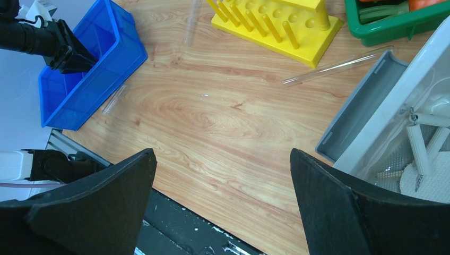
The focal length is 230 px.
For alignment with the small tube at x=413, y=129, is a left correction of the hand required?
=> no
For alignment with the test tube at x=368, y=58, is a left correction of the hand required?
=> no
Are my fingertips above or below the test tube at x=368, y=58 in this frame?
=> The fingertips appear below the test tube at x=368, y=58 in the frame.
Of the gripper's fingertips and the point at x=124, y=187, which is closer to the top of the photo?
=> The gripper's fingertips are nearer the top of the photo than the point at x=124, y=187.
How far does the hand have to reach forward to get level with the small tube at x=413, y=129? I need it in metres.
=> Moving straight along its axis, the tool tip reaches the level of the small tube at x=413, y=129 after 0.059 metres.
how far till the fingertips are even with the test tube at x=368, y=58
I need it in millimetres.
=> Depth-wise, along the approach, the test tube at x=368, y=58 lies in front of the fingers by 188 millimetres.
